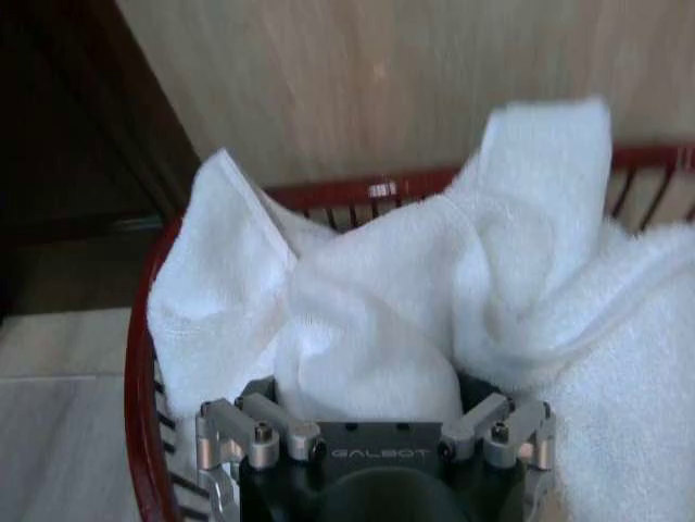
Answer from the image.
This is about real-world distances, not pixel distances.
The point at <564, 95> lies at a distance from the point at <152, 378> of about 0.315 meters.
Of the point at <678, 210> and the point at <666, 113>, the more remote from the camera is the point at <678, 210>.
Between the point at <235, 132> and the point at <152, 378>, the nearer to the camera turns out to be the point at <152, 378>.
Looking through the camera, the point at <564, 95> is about 0.234 meters away.
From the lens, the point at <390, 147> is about 0.274 meters away.
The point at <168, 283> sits 0.241 meters from the camera.
